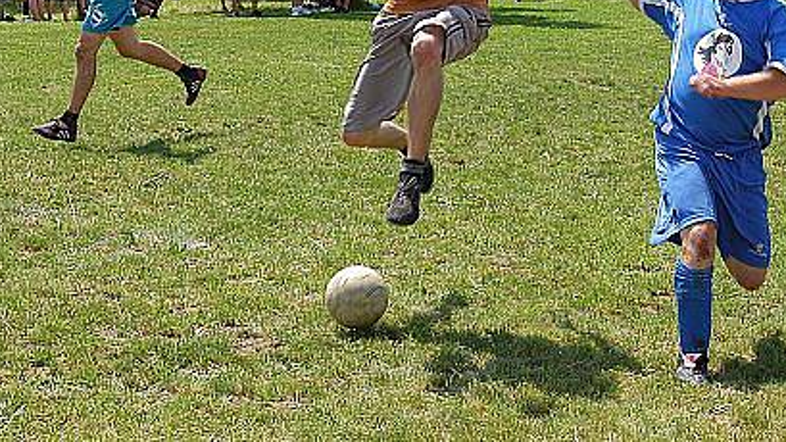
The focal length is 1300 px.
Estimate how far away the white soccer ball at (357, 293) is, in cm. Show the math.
Edges: (324, 297), (389, 297)
Physical span ≈ 26.6 cm
Apparent span = 389 − 324 = 65 px
Depth = focal length × physical span ÷ apparent span = 1300 × 26.6 ÷ 65 = 532.0 cm
